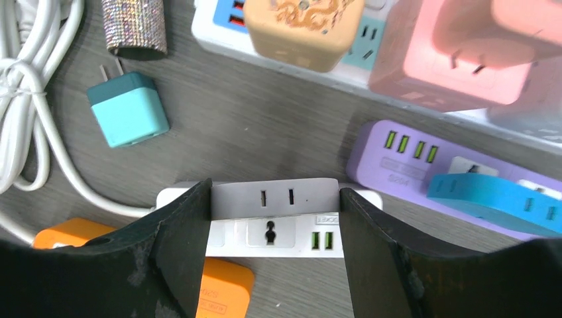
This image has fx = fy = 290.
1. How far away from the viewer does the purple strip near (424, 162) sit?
7.8 in
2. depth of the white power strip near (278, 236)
7.9 in
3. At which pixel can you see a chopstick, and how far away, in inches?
not in frame
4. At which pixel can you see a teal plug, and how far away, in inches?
(128, 117), 7.8 in
